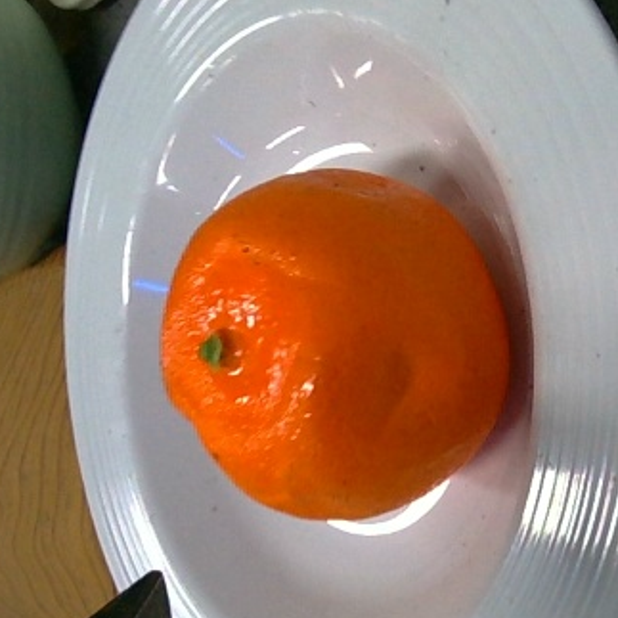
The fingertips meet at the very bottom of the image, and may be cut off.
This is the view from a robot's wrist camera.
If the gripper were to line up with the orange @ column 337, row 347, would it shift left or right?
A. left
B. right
A

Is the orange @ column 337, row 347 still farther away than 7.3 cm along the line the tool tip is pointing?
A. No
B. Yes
A

